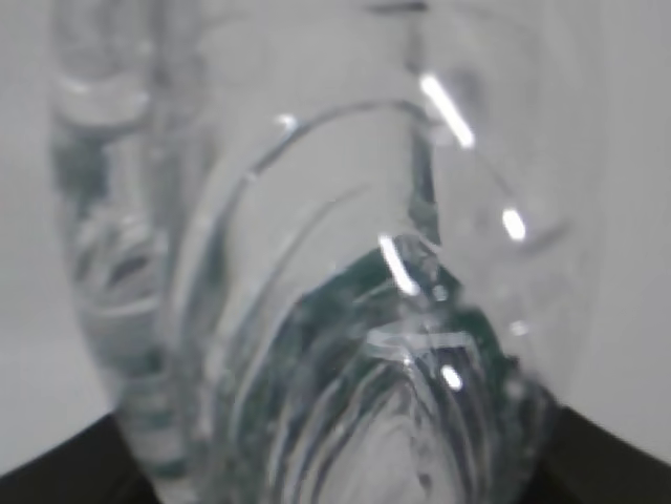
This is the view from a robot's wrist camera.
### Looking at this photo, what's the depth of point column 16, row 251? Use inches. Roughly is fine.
approximately 10 in

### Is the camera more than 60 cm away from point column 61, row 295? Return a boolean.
false

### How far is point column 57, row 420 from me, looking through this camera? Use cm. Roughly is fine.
approximately 30 cm

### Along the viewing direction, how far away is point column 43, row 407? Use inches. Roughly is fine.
approximately 12 in

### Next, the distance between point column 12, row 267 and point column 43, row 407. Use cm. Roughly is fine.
approximately 9 cm

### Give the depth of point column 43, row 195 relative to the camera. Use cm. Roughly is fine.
approximately 26 cm

